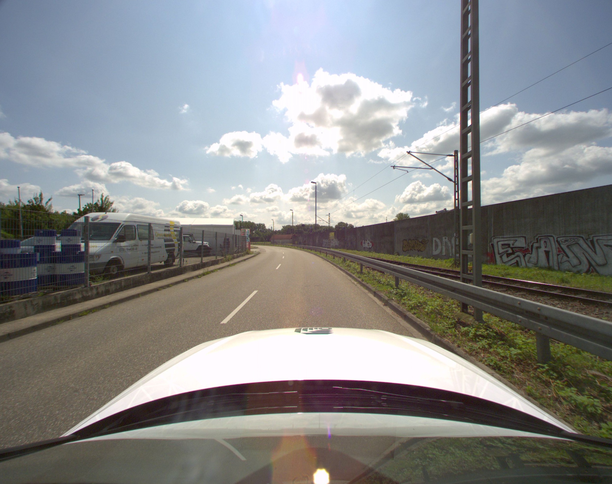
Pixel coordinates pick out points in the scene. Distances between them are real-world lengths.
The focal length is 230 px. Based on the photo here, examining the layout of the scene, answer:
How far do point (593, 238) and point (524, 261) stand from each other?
317 centimetres

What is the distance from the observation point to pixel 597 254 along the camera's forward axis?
10.4 m

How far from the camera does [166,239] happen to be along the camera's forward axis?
985cm

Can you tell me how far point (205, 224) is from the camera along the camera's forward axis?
22.6 m

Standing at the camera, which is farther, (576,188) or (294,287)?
(576,188)

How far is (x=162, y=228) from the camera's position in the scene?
1129 cm

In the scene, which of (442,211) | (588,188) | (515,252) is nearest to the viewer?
(588,188)

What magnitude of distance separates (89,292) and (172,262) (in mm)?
4321

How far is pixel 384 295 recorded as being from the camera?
18.4 feet

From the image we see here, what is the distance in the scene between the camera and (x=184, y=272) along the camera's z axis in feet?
36.4

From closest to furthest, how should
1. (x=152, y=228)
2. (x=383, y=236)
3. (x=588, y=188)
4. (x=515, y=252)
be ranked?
(x=152, y=228)
(x=588, y=188)
(x=515, y=252)
(x=383, y=236)

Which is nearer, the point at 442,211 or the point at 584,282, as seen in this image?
the point at 584,282

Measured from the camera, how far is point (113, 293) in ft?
22.2

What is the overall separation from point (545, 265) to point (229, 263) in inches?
732

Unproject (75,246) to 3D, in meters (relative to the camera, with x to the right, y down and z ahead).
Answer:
(-6.37, 0.15, 6.23)

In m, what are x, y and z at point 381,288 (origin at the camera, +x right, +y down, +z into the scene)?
(1.98, 1.32, 6.39)

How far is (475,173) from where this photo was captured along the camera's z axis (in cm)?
363

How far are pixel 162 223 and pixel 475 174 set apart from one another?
1266 centimetres

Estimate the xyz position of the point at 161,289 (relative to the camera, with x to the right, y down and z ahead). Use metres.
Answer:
(-5.08, 1.63, 7.81)

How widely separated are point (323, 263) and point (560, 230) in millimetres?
12500

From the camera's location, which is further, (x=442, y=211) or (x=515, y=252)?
(x=442, y=211)

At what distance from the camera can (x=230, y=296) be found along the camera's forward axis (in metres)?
6.42

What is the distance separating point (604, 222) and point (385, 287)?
38.8 ft
